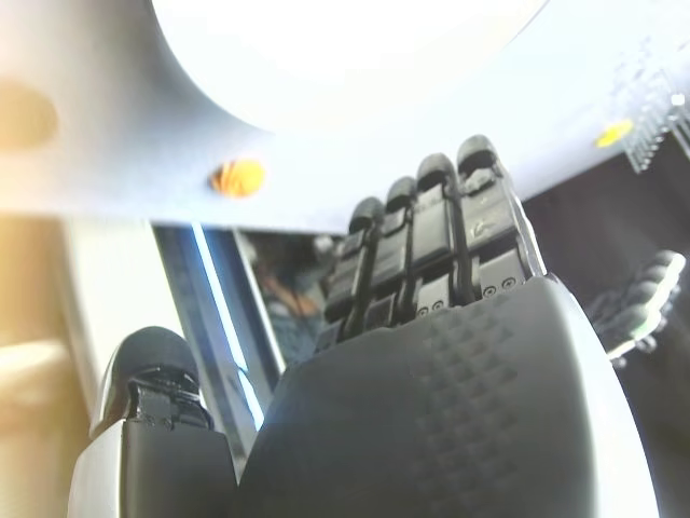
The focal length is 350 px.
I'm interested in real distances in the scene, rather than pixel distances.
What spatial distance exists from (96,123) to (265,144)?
11.0 cm

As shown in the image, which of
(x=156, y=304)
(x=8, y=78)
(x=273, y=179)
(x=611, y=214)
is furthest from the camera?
(x=611, y=214)

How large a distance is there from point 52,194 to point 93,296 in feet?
1.181

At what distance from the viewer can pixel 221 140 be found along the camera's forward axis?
9.96 inches

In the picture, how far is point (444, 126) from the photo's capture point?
35.9 cm

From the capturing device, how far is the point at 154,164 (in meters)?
0.247

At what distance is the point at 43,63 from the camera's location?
15.4 cm

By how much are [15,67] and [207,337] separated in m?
0.436

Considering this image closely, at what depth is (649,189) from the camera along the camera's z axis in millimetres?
762

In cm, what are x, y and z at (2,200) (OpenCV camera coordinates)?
(-22.6, -4.6, 21.2)

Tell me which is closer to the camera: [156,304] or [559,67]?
[559,67]

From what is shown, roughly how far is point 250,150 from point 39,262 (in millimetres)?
506

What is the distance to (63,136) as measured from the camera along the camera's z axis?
194 mm

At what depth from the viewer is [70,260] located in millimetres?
525

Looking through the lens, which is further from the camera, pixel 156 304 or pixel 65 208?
pixel 156 304

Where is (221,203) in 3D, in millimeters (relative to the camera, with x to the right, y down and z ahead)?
(-138, -67, 331)

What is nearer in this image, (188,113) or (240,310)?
(188,113)

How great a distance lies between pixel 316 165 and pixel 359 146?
1.75 inches

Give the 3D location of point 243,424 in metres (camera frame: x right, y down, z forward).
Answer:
(-0.183, 0.217, 0.515)

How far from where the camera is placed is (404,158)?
0.393 m

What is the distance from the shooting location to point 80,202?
24.8 cm

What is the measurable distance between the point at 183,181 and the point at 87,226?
0.379 metres

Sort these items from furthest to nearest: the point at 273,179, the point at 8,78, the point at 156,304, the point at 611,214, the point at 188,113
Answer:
1. the point at 611,214
2. the point at 156,304
3. the point at 273,179
4. the point at 188,113
5. the point at 8,78
